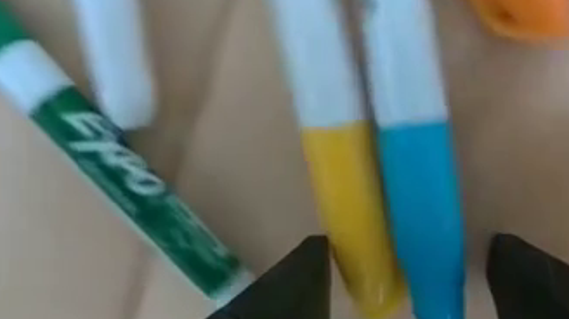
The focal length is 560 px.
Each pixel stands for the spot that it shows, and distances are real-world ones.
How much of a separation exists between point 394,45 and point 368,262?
0.039 m

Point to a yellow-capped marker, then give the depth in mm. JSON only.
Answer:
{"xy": [320, 103], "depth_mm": 96}

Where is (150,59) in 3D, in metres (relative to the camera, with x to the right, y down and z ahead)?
(-0.025, -0.019, 0.113)

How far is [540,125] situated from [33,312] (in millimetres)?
115

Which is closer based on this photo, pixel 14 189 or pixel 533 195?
pixel 533 195

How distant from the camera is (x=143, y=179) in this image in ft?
0.366

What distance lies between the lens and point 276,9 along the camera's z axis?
9.7 cm

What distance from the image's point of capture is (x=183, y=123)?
0.374 ft

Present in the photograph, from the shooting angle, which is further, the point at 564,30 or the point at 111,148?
the point at 111,148

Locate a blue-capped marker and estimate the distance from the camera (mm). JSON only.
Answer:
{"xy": [406, 118], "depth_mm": 92}

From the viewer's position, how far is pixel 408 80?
0.091 metres

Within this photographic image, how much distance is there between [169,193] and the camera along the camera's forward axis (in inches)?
4.47

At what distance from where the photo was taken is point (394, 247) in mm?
101

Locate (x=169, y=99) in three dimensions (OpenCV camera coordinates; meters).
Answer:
(-0.022, -0.012, 0.114)

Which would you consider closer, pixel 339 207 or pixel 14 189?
pixel 339 207

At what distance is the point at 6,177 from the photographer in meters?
0.126

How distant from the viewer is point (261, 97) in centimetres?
10.9

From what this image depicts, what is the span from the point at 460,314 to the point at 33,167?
0.091 meters

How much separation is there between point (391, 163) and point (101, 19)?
0.193 ft
